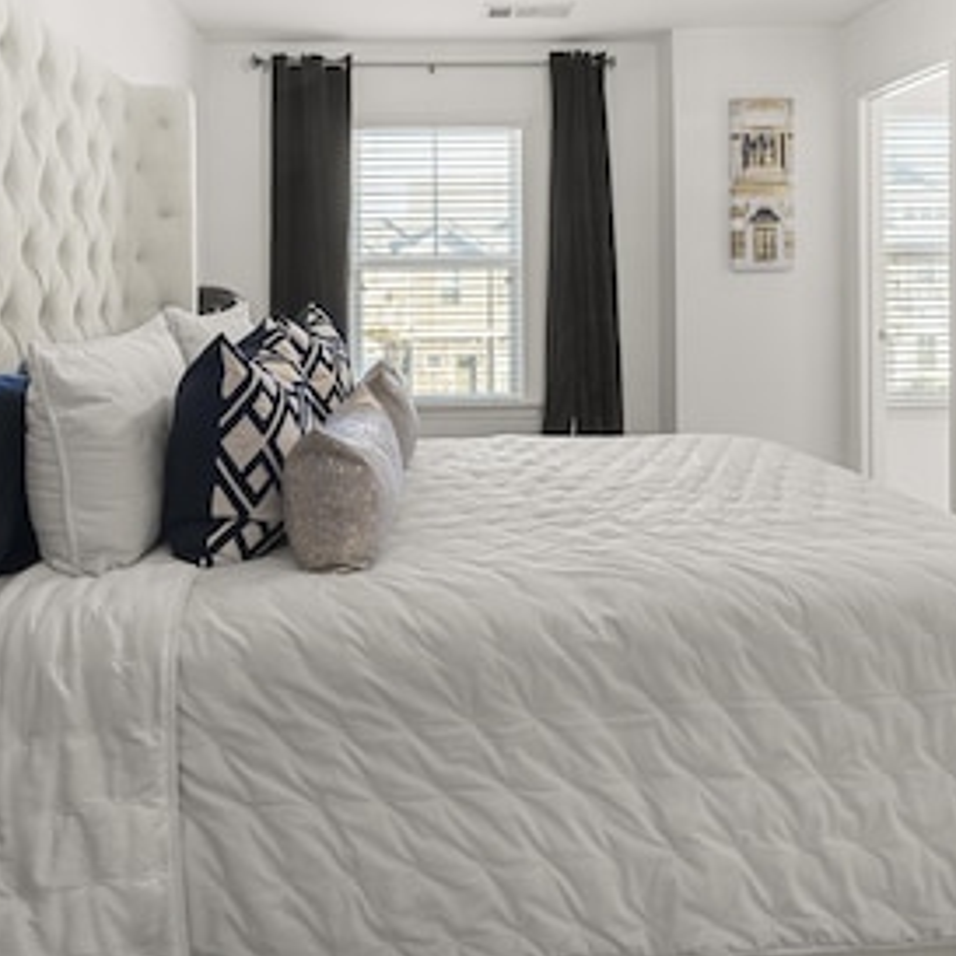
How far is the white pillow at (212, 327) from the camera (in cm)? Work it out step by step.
Edges: (174, 338), (248, 306)
True size ≈ 20.1 cm
Apparent size = √((248 - 174)² + (338 - 306)²) = 81 px
Focal length ≈ 1100 px
Distance = focal length × true size / apparent size = 1100 × 20.1 / 81 = 273.0 cm
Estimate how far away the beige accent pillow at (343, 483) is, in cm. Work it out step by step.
Edges: (356, 395), (356, 571)
True size ≈ 28.3 cm
Apparent size = 571 - 395 = 176 px
Distance = focal length × true size / apparent size = 1100 × 28.3 / 176 = 176.9 cm
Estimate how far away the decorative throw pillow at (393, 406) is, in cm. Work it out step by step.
Edges: (364, 372), (416, 451)
True size ≈ 23.4 cm
Apparent size = √((416 - 364)² + (451 - 372)²) = 95 px
Distance = focal length × true size / apparent size = 1100 × 23.4 / 95 = 270.9 cm
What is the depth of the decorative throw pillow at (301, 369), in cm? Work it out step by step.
Edges: (266, 317), (345, 396)
True size ≈ 24.0 cm
Apparent size = √((345 - 266)² + (396 - 317)²) = 112 px
Distance = focal length × true size / apparent size = 1100 × 24.0 / 112 = 235.7 cm
